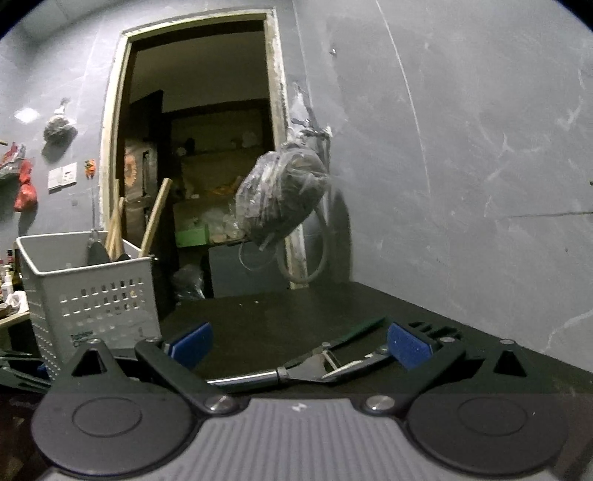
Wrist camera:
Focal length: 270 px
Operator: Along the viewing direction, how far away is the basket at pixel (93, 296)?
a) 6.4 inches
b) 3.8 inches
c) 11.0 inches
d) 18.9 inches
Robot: a)
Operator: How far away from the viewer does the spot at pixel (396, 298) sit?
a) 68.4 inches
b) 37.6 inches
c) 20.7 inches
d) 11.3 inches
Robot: c)
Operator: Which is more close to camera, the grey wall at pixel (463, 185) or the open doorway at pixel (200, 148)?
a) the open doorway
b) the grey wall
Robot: b)
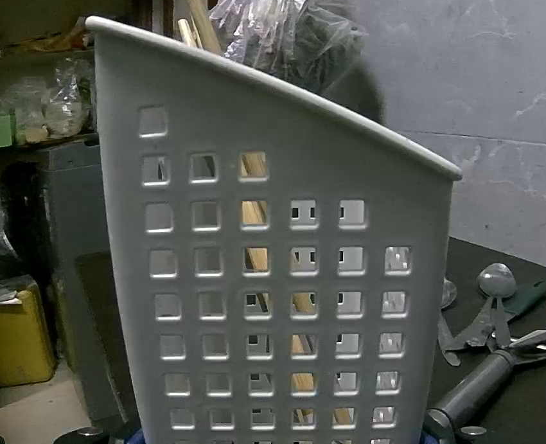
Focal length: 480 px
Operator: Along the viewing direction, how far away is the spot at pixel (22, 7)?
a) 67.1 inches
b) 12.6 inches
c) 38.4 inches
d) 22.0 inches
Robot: a)
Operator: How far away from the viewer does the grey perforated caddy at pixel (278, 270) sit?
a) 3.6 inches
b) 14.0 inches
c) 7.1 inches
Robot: a)
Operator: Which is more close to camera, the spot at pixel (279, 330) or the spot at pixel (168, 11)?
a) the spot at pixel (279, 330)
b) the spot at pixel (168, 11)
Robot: a)
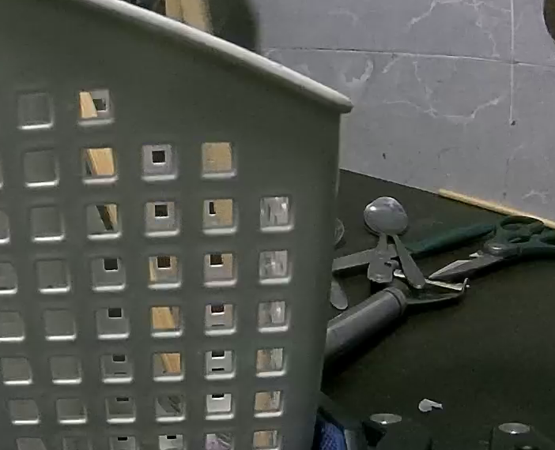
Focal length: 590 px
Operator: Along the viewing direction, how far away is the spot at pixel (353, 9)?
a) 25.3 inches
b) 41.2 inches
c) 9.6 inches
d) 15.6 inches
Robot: a)
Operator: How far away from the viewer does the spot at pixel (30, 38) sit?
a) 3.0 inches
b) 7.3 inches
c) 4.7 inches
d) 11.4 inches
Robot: a)
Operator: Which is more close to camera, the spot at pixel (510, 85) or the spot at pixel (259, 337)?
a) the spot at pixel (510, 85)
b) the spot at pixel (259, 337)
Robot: b)
